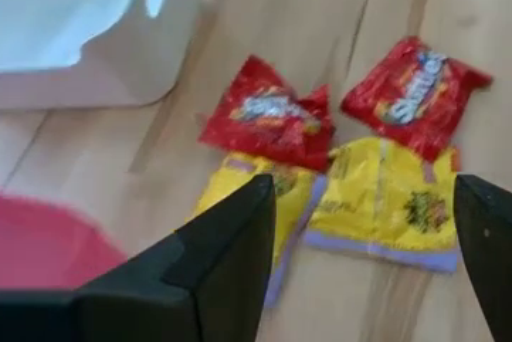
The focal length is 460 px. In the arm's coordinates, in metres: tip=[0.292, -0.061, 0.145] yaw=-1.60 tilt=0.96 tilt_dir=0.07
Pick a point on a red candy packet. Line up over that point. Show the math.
Red candy packet: at (274, 125)
Spot straight below the gripper: (385, 319)
Offset right in the picture ≈ -0.060 m
Offset up in the picture ≈ 0.109 m
Picture right, in the arm's axes = (cos(yaw), sin(yaw)) = (cos(-1.60), sin(-1.60)) = (-0.029, -1.000)
Picture up, in the arm's axes = (-sin(yaw), cos(yaw)) = (1.000, -0.029)
Move = offset right · picture right + offset up · picture up = -0.060 · (-0.029, -1.000) + 0.109 · (1.000, -0.029) = (0.111, 0.057) m
Target = tip + move = (0.292, -0.061) + (0.111, 0.057) = (0.403, -0.004) m
Length of the move = √(0.111² + 0.057²) = 0.125 m
Lined up already (within 0.02 m)? 0.125 ≥ 0.02, so no
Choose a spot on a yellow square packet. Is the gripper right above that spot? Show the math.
Yellow square packet: at (382, 216)
Spot straight below the gripper: (385, 319)
Offset right in the picture ≈ 0.002 m
Offset up in the picture ≈ 0.051 m
Picture right, in the arm's axes = (cos(yaw), sin(yaw)) = (cos(-1.60), sin(-1.60)) = (-0.029, -1.000)
Picture up, in the arm's axes = (-sin(yaw), cos(yaw)) = (1.000, -0.029)
Move = offset right · picture right + offset up · picture up = 0.002 · (-0.029, -1.000) + 0.051 · (1.000, -0.029) = (0.051, -0.003) m
Target = tip + move = (0.292, -0.061) + (0.051, -0.003) = (0.343, -0.064) m
Length of the move = √(0.051² + (-0.003)²) = 0.051 m
Lined up (within 0.02 m)? 0.051 ≥ 0.02, so no
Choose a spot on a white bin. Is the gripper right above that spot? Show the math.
White bin: at (41, 16)
Spot straight below the gripper: (385, 319)
Offset right in the picture ≈ -0.285 m
Offset up in the picture ≈ 0.254 m
Picture right, in the arm's axes = (cos(yaw), sin(yaw)) = (cos(-1.60), sin(-1.60)) = (-0.029, -1.000)
Picture up, in the arm's axes = (-sin(yaw), cos(yaw)) = (1.000, -0.029)
Move = offset right · picture right + offset up · picture up = -0.285 · (-0.029, -1.000) + 0.254 · (1.000, -0.029) = (0.262, 0.278) m
Target = tip + move = (0.292, -0.061) + (0.262, 0.278) = (0.554, 0.217) m
Length of the move = √(0.262² + 0.278²) = 0.382 m
Lined up (within 0.02 m)? 0.382 ≥ 0.02, so no
